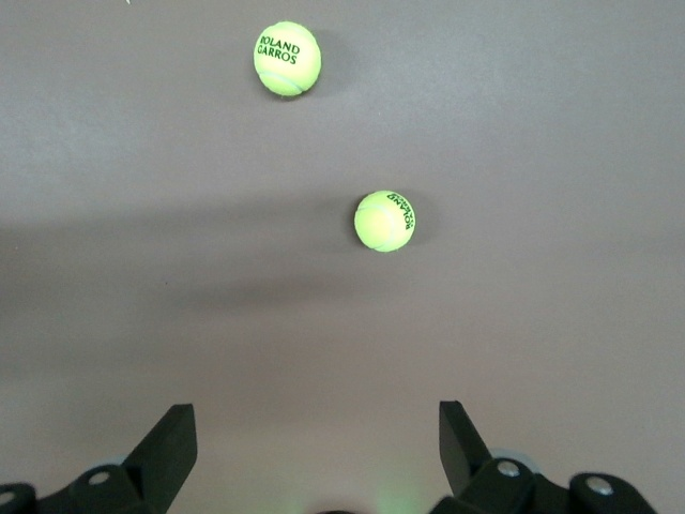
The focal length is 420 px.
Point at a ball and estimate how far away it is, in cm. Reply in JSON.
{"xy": [286, 48], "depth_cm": 39.1}
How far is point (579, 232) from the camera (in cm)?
49.8
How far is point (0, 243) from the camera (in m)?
0.521
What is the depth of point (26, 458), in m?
0.619
